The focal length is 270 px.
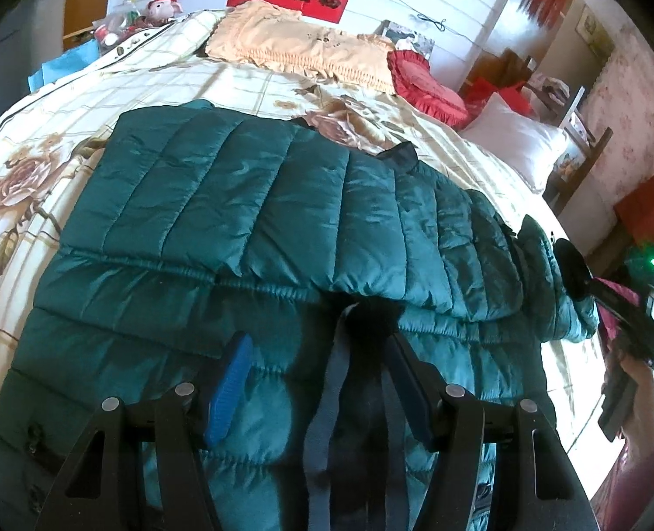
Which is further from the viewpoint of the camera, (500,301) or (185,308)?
(500,301)

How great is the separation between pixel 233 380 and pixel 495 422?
0.089m

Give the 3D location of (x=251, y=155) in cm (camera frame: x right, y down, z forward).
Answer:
(-5.4, -8.1, 18.1)

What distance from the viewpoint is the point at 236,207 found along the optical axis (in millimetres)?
156

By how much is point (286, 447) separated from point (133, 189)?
0.181 metres

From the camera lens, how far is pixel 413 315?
17.8 cm

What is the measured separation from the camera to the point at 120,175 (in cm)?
14.4

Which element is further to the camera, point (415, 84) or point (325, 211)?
point (415, 84)

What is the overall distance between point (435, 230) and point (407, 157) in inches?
5.02

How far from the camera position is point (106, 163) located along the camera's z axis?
145mm

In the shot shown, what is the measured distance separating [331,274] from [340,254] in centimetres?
1.4

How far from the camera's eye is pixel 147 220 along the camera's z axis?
13.6 cm

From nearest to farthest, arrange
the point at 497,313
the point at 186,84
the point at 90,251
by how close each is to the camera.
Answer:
the point at 90,251 < the point at 497,313 < the point at 186,84

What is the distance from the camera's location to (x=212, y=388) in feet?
0.240

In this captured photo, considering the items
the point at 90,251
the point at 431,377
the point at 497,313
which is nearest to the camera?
the point at 431,377

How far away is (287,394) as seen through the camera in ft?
0.392

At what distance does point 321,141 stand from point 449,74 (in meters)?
1.229

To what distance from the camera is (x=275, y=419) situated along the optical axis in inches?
4.33

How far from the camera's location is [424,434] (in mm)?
64

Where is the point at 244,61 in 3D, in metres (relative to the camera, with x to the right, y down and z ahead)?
(-0.248, -0.638, 0.631)

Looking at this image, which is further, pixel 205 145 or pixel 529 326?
pixel 529 326

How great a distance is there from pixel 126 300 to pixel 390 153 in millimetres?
296

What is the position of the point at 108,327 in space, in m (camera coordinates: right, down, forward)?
(-0.118, 0.033, 0.107)
